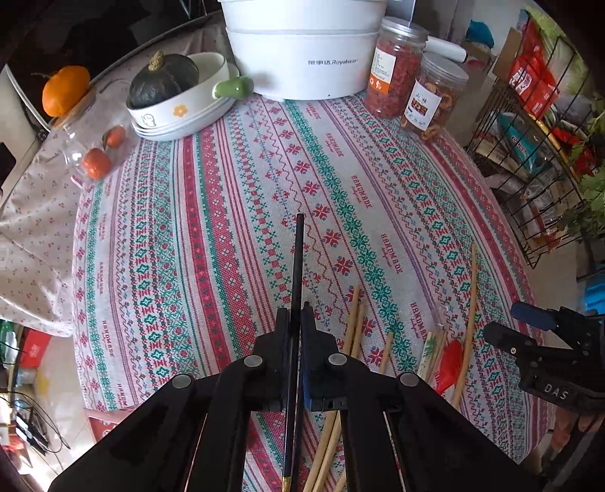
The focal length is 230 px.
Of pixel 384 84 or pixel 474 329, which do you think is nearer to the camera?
pixel 474 329

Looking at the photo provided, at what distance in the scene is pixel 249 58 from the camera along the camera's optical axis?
21.8 cm

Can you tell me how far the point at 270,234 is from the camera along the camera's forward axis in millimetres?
218

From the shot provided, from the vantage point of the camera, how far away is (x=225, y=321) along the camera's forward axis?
0.631 feet

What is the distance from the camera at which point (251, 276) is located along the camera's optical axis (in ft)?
0.671

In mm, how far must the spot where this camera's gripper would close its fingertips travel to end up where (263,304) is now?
72

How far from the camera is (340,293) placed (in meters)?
0.198

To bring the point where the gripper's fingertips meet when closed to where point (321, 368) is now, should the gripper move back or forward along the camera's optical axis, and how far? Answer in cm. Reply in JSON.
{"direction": "back", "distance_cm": 5.8}

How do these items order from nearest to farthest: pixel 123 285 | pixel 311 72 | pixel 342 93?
pixel 123 285 → pixel 311 72 → pixel 342 93

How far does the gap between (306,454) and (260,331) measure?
12.3cm

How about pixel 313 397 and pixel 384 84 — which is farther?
pixel 384 84

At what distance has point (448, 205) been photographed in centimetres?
22.2

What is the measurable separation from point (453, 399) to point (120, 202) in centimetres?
44.4

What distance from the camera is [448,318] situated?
182 mm

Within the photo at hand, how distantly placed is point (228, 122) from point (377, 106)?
0.687ft

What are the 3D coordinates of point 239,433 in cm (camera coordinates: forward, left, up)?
(4.4, 1.4, -4.5)

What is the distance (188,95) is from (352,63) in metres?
0.208

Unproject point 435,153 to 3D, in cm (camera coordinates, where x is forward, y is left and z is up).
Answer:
(25.0, -18.9, 13.8)

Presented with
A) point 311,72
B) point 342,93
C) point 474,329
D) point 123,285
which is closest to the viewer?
point 474,329

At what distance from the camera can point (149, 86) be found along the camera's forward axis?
0.615ft

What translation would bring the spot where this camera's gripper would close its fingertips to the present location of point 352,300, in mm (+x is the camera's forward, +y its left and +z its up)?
(63, -49, -4)

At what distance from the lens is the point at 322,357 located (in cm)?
7.8

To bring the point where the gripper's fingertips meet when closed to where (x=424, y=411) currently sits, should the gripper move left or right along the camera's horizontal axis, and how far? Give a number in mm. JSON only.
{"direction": "right", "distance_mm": 36}

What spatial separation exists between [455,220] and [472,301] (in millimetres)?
93

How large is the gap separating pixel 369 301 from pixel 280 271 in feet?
0.274

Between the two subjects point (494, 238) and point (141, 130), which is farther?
point (141, 130)

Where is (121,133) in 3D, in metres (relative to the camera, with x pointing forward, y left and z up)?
(0.267, 0.294, 0.206)
